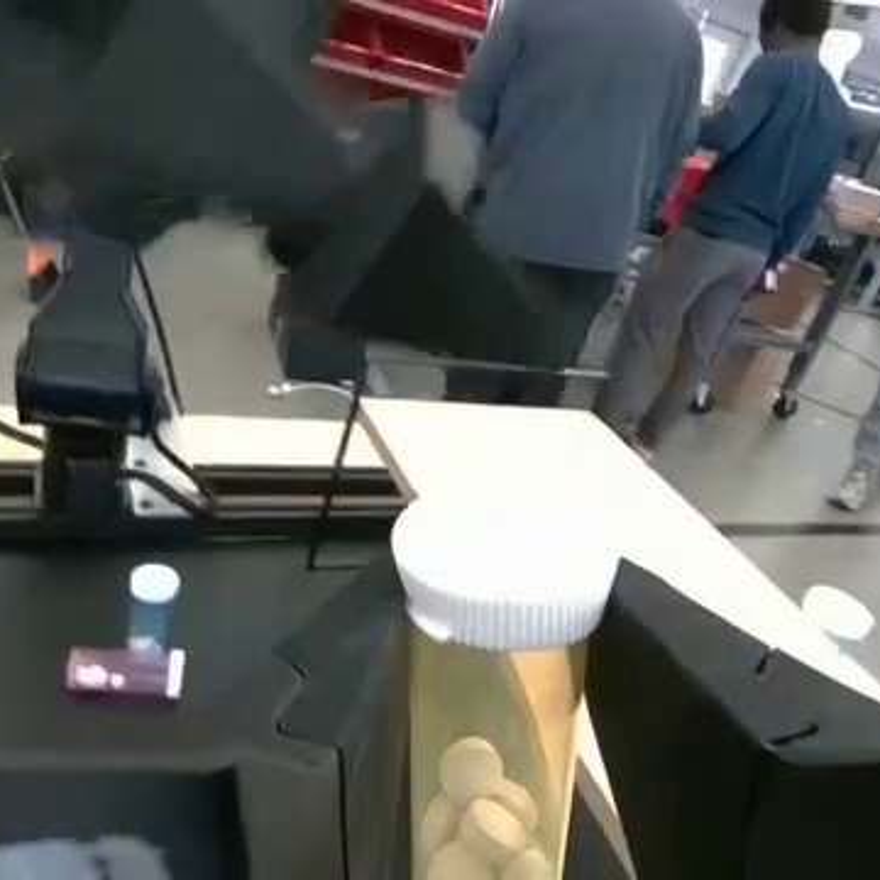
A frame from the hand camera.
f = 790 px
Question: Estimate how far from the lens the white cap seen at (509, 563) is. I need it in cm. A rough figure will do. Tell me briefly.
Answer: 9 centimetres, roughly.

